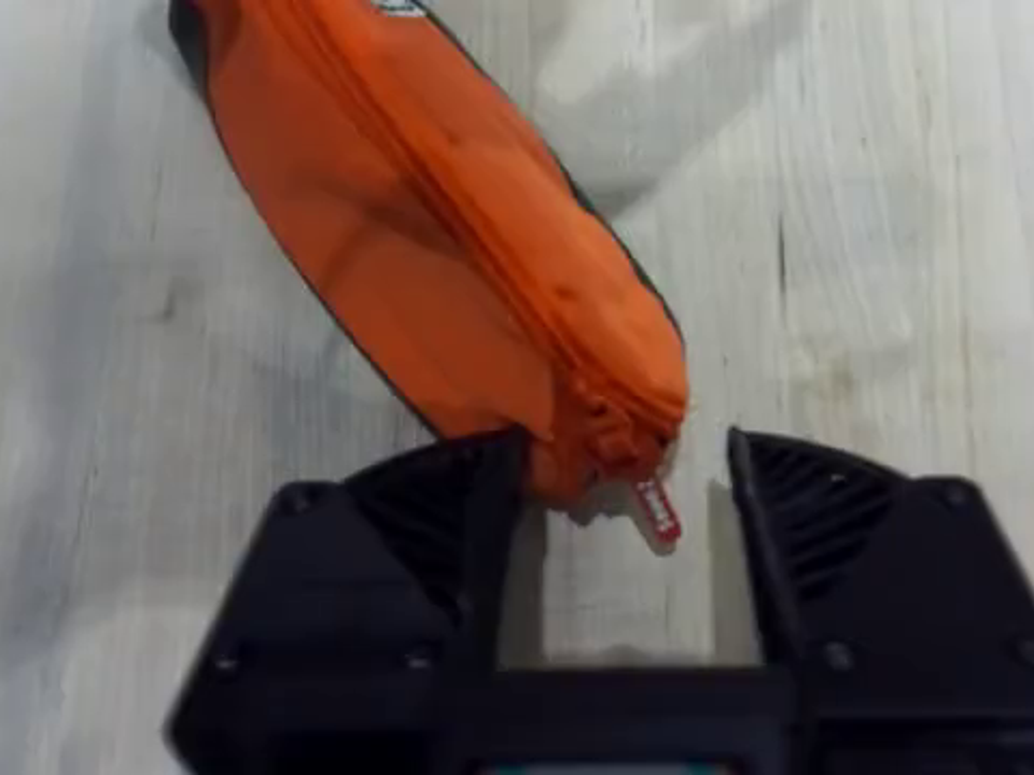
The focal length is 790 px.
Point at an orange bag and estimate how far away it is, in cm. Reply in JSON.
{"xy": [474, 278], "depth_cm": 20.3}
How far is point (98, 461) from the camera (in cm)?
25.4
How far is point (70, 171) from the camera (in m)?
0.275
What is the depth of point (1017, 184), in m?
0.299
